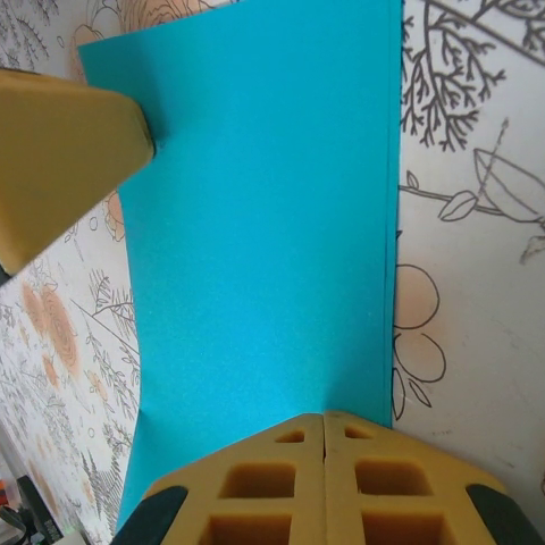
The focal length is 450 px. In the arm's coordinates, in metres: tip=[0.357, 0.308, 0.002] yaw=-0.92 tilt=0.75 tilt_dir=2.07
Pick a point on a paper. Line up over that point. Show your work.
Paper: pixel (261, 209)
Spot straight below the gripper: (330, 432)
Offset right in the picture: about -0.016 m
Offset up in the picture: about 0.045 m
Picture right, in the arm's axes = (cos(yaw), sin(yaw)) = (cos(-0.92), sin(-0.92)) = (0.606, -0.796)
Picture up, in the arm's axes = (-sin(yaw), cos(yaw)) = (0.796, 0.606)
Move = offset right * picture right + offset up * picture up = -0.016 * (0.606, -0.796) + 0.045 * (0.796, 0.606) = (0.026, 0.040) m
Target = tip + move = (0.357, 0.308) + (0.026, 0.040) = (0.383, 0.348) m
Length of the move = sqrt(0.026^2 + 0.040^2) = 0.048 m
Lined up already (within 0.02 m)? 0.048 >= 0.02, so no
